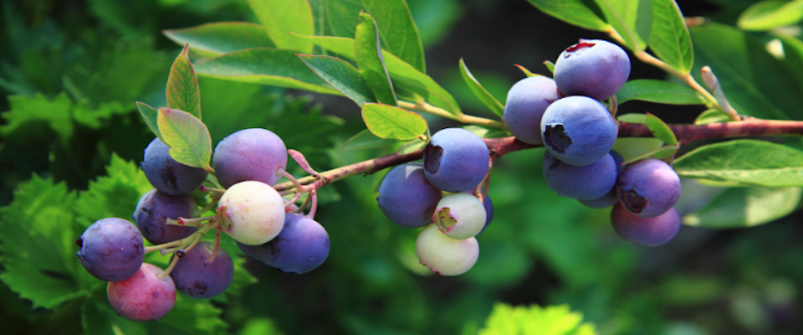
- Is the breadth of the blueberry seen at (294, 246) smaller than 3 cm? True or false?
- True
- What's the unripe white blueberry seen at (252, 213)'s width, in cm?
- 1.2 cm
